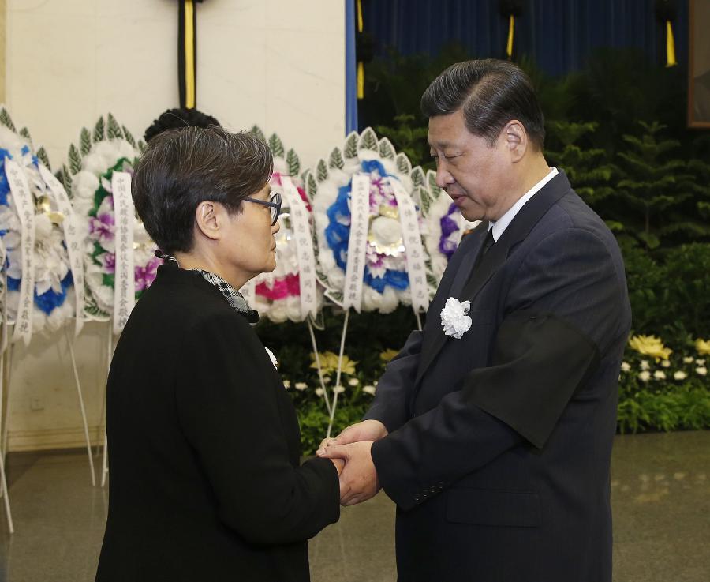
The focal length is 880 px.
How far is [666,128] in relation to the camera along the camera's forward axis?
9617 mm

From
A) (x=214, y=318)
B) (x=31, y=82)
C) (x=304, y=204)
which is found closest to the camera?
(x=214, y=318)

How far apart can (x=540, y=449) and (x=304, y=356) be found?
13.8 ft

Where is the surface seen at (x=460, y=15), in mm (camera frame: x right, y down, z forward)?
(1099, -2873, 9180)

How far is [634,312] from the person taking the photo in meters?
6.45

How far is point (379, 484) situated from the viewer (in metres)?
1.82

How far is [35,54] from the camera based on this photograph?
5.28m

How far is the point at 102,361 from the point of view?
18.0ft

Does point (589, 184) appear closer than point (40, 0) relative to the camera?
No

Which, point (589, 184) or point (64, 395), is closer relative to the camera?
point (64, 395)

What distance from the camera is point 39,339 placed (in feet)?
17.4

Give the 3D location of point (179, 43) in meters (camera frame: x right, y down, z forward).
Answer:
(-1.07, -1.50, 5.34)

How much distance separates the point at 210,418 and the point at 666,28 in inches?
348

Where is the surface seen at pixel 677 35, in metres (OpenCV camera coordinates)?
(3.55, -2.82, 9.70)

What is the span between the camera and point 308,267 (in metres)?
4.38

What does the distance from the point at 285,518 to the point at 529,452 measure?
1.86 feet

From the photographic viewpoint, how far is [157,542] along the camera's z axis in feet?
4.70

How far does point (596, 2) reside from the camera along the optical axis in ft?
31.4

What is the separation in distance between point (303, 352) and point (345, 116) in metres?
1.59

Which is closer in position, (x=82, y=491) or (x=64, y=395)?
(x=82, y=491)

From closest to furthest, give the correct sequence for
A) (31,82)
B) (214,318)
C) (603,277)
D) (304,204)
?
(214,318) < (603,277) < (304,204) < (31,82)

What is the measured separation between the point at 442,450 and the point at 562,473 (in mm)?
245

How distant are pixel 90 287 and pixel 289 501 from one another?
3.10 metres
